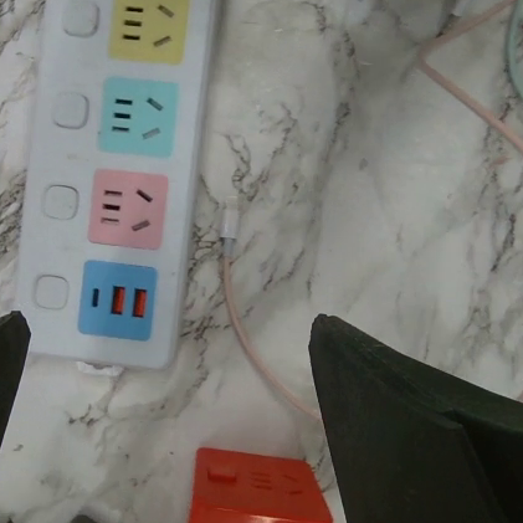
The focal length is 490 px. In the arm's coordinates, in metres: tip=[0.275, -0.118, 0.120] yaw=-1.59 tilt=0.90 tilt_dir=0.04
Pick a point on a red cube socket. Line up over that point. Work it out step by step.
Red cube socket: at (260, 509)
Going straight down, the gripper lands at: (194, 308)
Error right in the picture ≈ 0.030 m
Error up in the picture ≈ -0.078 m
Picture right, in the arm's axes = (cos(yaw), sin(yaw)) = (cos(-1.59), sin(-1.59)) = (-0.019, -1.000)
Picture up, in the arm's axes = (-sin(yaw), cos(yaw)) = (1.000, -0.019)
Move = error right * picture right + error up * picture up = 0.030 * (-0.019, -1.000) + (-0.078) * (1.000, -0.019) = (-0.079, -0.029) m
Goal = tip + move = (0.275, -0.118) + (-0.079, -0.029) = (0.196, -0.147) m
Distance to move = sqrt((-0.079)^2 + (-0.029)^2) = 0.084 m
Lined up already (within 0.02 m)? 0.084 >= 0.02, so no
